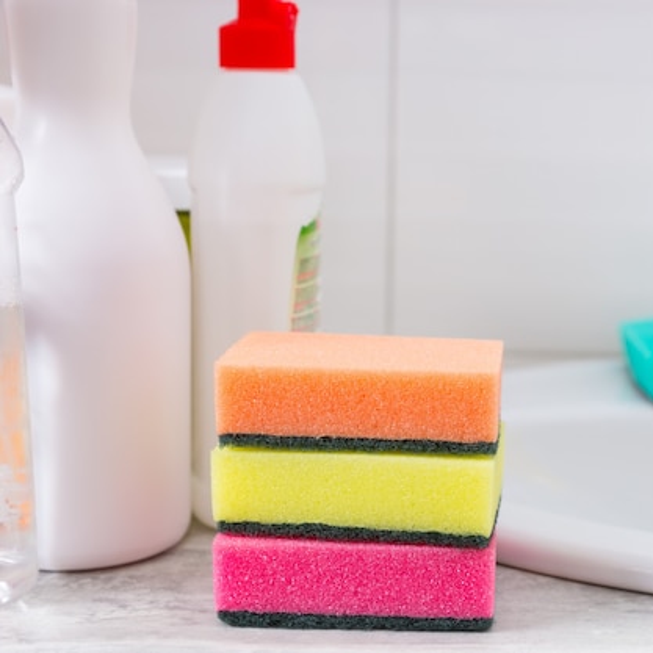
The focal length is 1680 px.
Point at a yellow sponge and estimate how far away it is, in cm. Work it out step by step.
Pixel: (359, 495)
Opposite edges: (215, 489), (497, 498)
Size in the image = sqrt((497 - 215)**2 + (498 - 489)**2) = 282 px
Actual size ~ 9.6 cm
Distance = focal length * actual size / size in the image = 1680 * 9.6 / 282 = 57.2 cm
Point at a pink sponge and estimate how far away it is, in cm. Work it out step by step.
Pixel: (351, 583)
Opposite edges: (216, 580), (492, 589)
Size in the image = sqrt((492 - 216)**2 + (589 - 580)**2) = 276 px
Actual size ~ 9.5 cm
Distance = focal length * actual size / size in the image = 1680 * 9.5 / 276 = 57.8 cm
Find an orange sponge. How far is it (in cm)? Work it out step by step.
Pixel: (359, 389)
Opposite edges: (215, 386), (497, 389)
Size in the image = sqrt((497 - 215)**2 + (389 - 386)**2) = 282 px
Actual size ~ 9.5 cm
Distance = focal length * actual size / size in the image = 1680 * 9.5 / 282 = 56.6 cm
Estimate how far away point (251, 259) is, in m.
0.660
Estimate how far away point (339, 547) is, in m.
0.575
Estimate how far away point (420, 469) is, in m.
0.567
